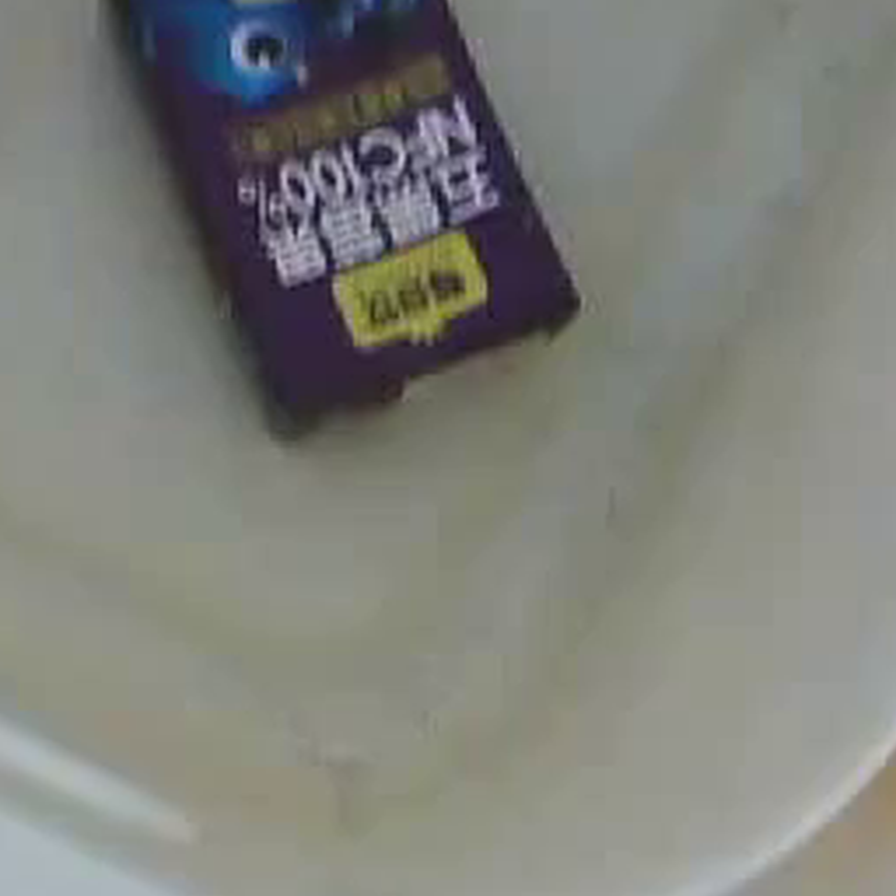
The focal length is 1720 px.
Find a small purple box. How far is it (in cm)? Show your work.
Position in the image: (372, 225)
Edge pixels: (183, 183), (473, 69)
Span in the image = √((473 − 183)² + (183 − 69)²) = 312 px
Real span ≈ 4.9 cm
Distance = focal length × real span ÷ span in the image = 1720 × 4.9 ÷ 312 = 27.0 cm
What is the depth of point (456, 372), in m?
0.299
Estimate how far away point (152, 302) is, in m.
0.299
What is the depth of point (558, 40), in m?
0.308
